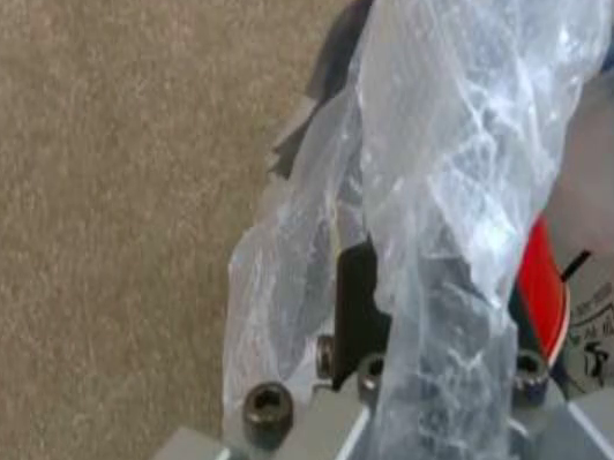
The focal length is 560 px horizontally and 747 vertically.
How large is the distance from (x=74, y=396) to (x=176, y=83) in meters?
0.19

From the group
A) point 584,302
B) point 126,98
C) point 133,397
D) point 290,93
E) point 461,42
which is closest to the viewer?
point 461,42

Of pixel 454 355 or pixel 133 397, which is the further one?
pixel 133 397

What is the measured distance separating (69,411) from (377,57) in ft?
1.07

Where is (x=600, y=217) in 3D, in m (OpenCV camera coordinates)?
(0.136, -0.004, 0.249)

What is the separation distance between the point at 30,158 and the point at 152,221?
8.7 cm

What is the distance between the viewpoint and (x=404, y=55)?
0.378ft

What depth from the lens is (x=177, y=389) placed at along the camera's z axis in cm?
40.1

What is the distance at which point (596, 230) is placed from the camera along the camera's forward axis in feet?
0.83

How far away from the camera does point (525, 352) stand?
10.4 cm

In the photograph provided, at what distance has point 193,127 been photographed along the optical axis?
45.2 cm

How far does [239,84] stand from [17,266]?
19.3cm

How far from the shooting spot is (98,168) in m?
0.42

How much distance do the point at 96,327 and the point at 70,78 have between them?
0.14 metres

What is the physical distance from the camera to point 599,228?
252mm

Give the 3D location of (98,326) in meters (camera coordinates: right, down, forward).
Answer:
(-0.140, 0.050, 0.395)

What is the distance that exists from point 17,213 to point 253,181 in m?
0.16

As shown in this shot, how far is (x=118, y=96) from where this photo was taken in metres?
0.44

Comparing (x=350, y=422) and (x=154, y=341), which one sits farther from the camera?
(x=154, y=341)

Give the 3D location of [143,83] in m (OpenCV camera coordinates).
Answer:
(-0.124, -0.084, 0.447)

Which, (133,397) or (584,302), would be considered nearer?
(584,302)

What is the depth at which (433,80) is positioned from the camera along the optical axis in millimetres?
107

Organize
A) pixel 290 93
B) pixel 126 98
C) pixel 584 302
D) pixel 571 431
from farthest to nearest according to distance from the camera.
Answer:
1. pixel 290 93
2. pixel 126 98
3. pixel 584 302
4. pixel 571 431
